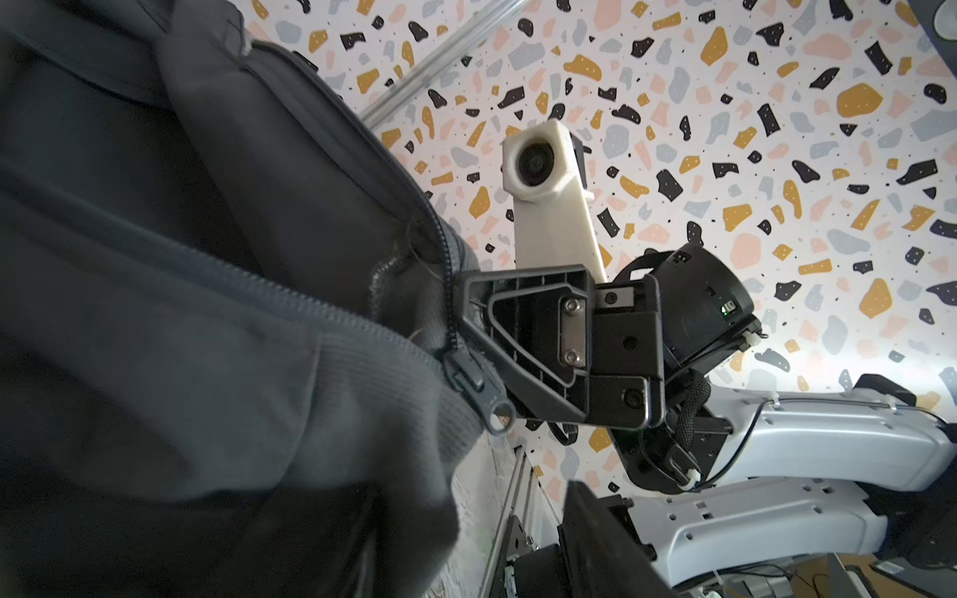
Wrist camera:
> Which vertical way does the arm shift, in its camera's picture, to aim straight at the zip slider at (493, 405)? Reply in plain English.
Up, toward the zip slider at (493, 405).
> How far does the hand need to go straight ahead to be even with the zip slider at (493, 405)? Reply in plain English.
Roughly 2.0cm.
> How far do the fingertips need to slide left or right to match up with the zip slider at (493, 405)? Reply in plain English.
About 0.8cm to the right, I think.
